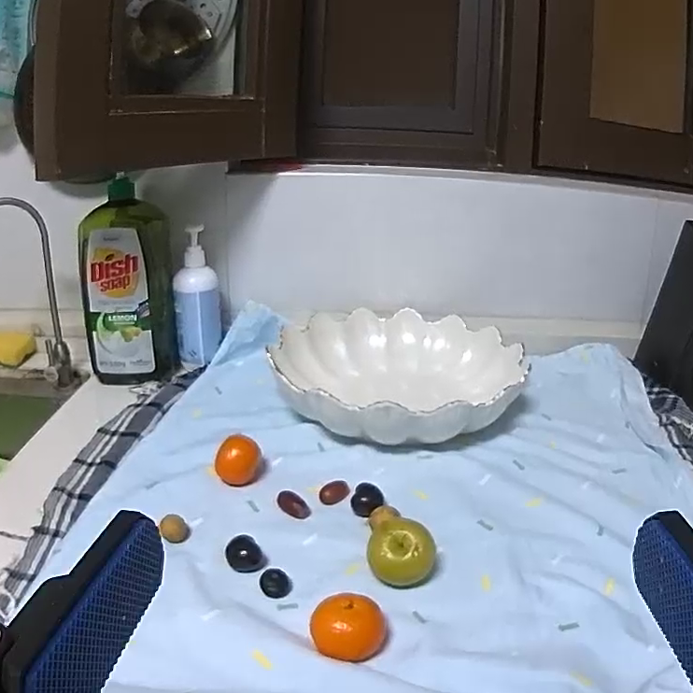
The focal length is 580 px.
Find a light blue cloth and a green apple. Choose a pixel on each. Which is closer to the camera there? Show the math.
Light blue cloth: pixel (528, 692), depth ≈ 28.6 cm
Green apple: pixel (403, 553), depth ≈ 37.2 cm
Compare the depths: 28.6 < 37.2
Answer: light blue cloth
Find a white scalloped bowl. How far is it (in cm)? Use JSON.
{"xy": [398, 379], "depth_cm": 70.9}
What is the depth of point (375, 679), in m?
0.299
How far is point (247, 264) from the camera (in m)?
0.744
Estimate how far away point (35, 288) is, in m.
0.736
